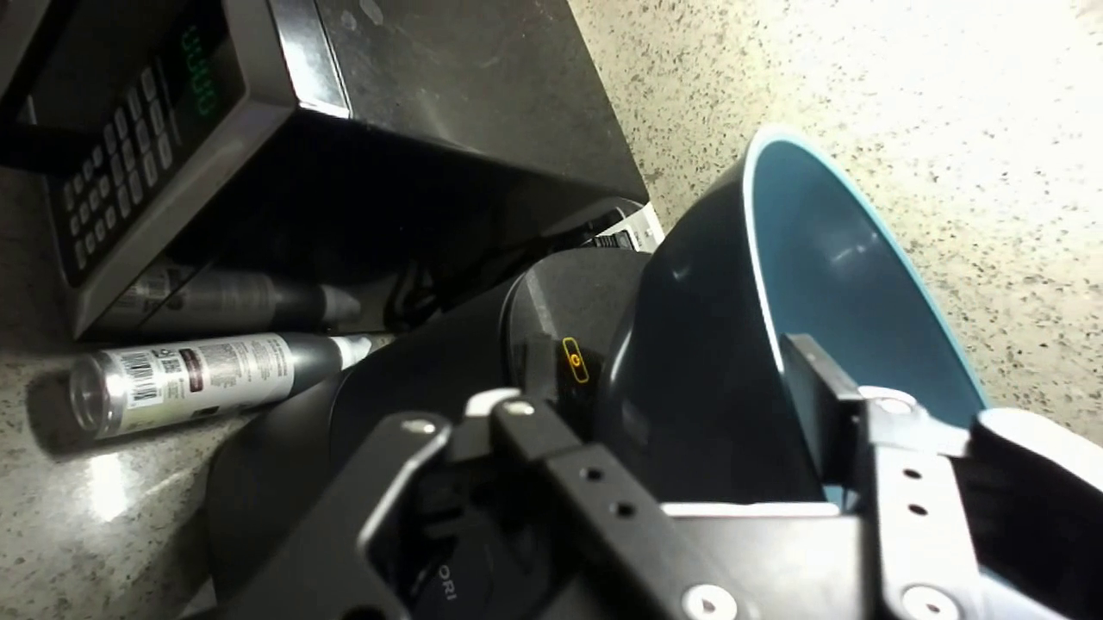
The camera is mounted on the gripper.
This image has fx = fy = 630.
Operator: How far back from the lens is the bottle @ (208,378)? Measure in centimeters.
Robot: roughly 40.9 centimeters
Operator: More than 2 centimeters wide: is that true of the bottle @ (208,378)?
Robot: yes
